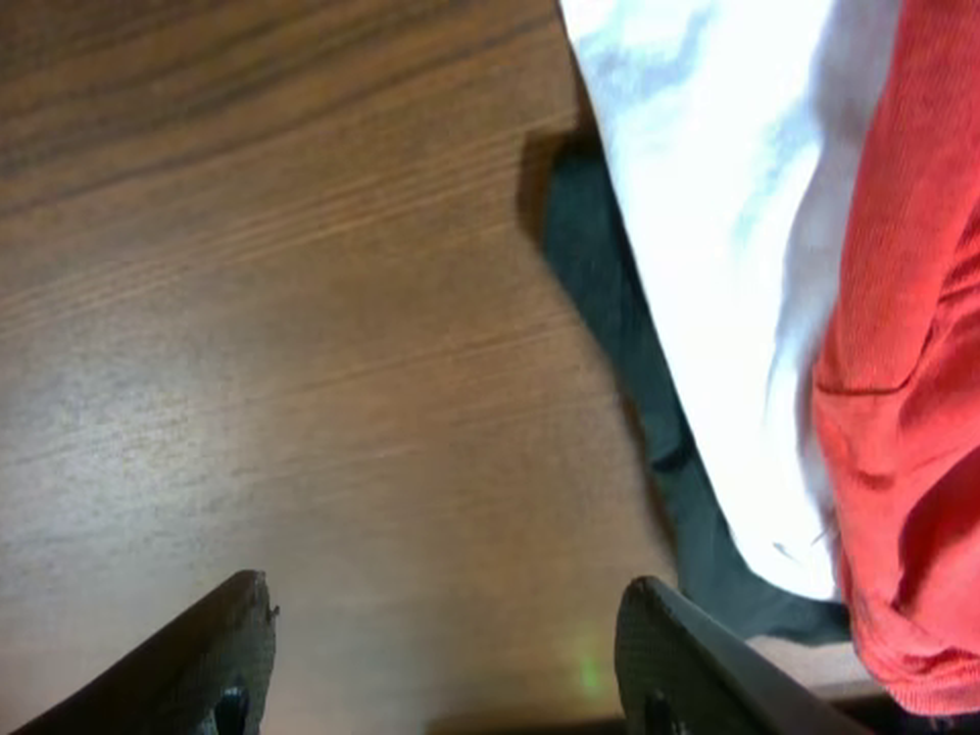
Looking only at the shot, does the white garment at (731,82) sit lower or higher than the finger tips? Higher.
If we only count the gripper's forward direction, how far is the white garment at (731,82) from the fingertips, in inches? 3.2 in.
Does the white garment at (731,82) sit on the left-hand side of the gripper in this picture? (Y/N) N.
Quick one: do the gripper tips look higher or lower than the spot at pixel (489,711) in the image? Higher.
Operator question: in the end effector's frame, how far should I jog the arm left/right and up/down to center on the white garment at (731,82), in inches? 2.4 in right, 2.7 in up.
